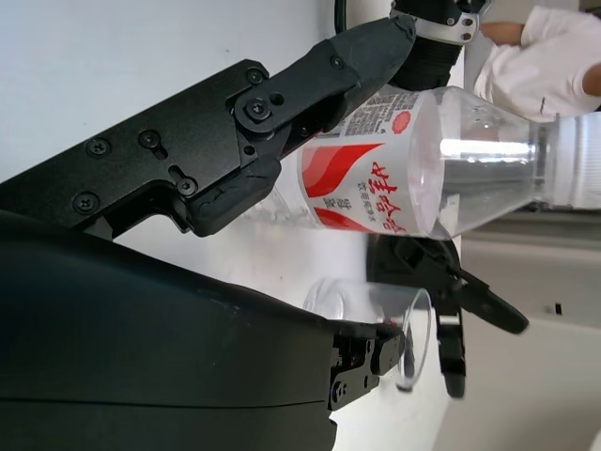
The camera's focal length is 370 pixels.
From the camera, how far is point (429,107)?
I'd estimate 0.135 meters.
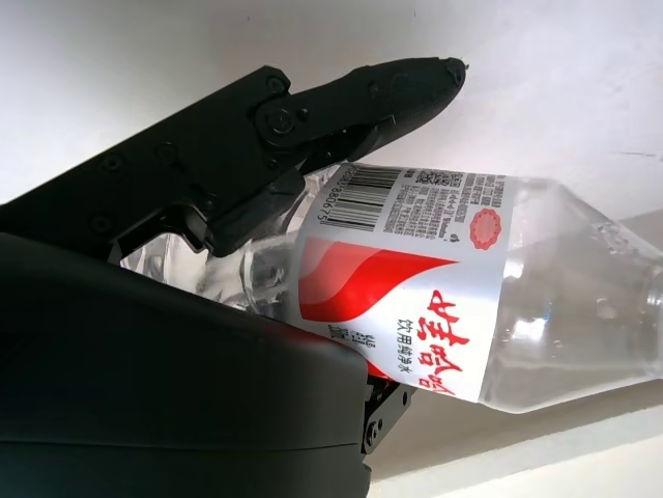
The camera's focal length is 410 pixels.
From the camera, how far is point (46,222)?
I'd estimate 0.062 meters.
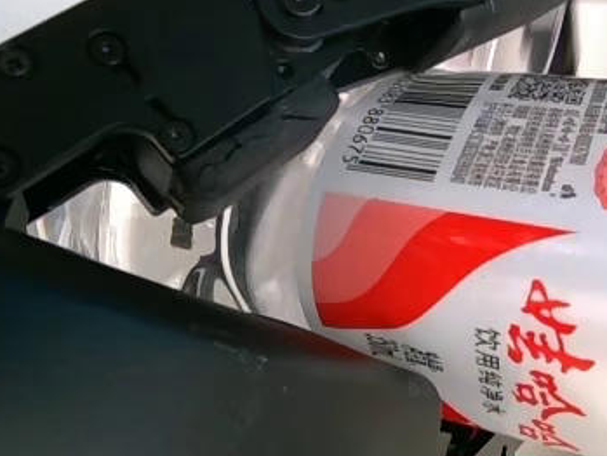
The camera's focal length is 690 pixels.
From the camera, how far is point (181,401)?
I'd estimate 0.064 meters.
